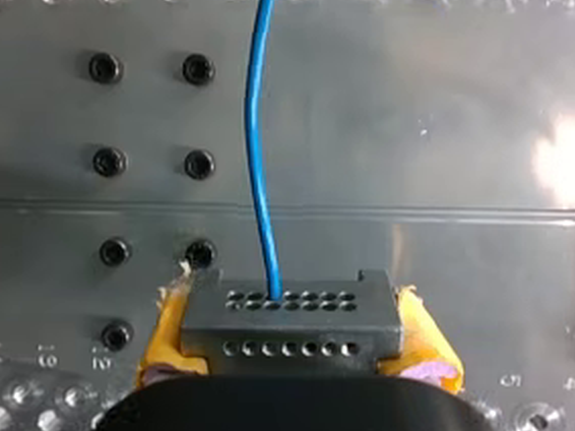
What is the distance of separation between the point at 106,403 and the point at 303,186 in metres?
0.10

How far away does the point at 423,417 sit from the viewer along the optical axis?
0.08 meters

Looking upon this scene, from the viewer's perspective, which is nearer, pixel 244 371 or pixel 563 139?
pixel 244 371

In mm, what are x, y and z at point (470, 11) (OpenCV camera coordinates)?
(55, -62, 187)

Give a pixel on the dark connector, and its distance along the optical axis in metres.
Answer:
[291,320], 0.118 metres

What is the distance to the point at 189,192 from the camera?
20.3cm

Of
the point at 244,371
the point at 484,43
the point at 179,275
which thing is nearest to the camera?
the point at 244,371

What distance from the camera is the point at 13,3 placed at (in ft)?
0.66

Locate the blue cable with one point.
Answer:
(252, 120)

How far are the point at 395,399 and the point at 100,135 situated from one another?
15.3 cm

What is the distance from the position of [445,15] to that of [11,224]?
0.16 meters

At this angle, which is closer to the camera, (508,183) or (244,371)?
(244,371)

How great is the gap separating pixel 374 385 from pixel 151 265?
0.452 ft

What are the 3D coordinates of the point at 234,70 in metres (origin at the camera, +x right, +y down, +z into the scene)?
(-0.017, -0.046, 0.196)

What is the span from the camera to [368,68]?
192 mm

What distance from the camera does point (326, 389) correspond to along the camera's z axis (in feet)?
0.27

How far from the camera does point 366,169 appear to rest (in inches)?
7.75

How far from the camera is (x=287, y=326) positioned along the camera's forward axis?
11.6 cm

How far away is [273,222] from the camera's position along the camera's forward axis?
20.2 centimetres
